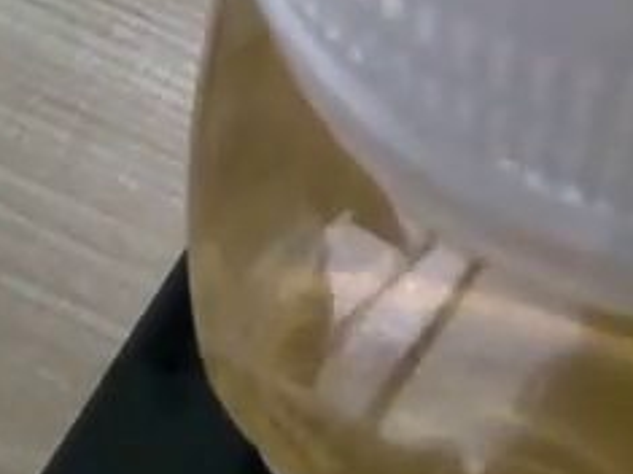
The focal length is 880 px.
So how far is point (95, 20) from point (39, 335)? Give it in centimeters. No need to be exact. About 8 centimeters apart.
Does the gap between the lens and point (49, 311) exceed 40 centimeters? nope
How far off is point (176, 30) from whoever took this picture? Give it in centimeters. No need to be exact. Looks like 24 centimeters.
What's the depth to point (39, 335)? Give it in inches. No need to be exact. 9 inches or so.
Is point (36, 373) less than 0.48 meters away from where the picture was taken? yep
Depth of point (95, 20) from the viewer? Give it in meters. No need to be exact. Around 0.24 meters.
